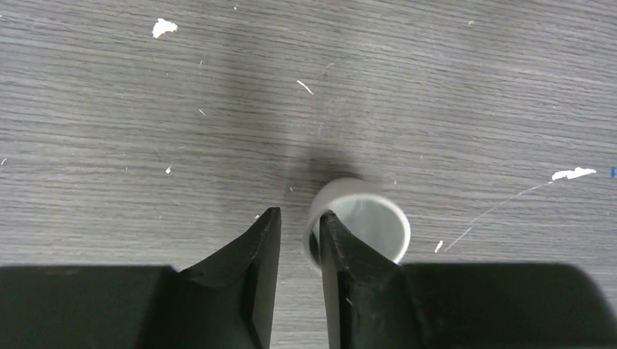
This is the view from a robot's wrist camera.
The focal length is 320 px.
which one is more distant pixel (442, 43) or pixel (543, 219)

Pixel (543, 219)

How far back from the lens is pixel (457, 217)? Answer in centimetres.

~18.5 cm

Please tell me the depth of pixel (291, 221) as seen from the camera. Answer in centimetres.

~17.0 cm

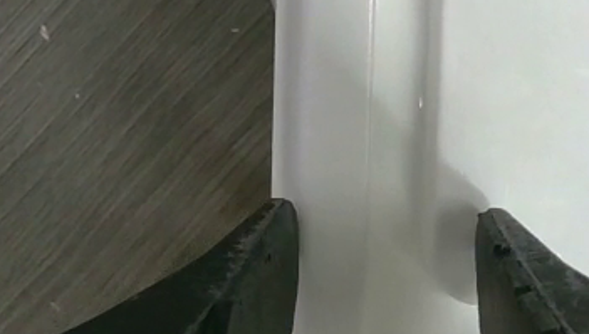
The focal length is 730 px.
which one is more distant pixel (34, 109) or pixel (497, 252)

Pixel (34, 109)

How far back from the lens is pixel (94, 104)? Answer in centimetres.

~30.8 cm

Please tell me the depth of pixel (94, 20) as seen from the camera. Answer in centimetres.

~30.4 cm

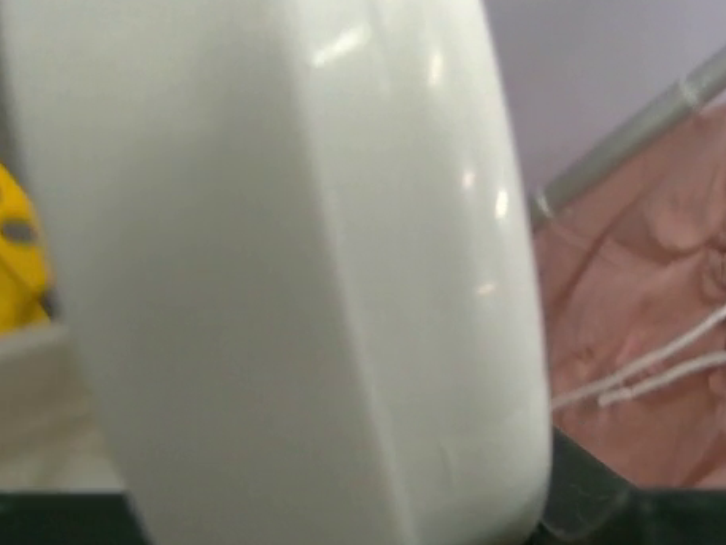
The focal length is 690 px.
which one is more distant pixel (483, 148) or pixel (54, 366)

Pixel (54, 366)

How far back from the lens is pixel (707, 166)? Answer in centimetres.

~42.4 cm

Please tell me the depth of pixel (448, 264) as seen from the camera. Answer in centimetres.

~6.1 cm

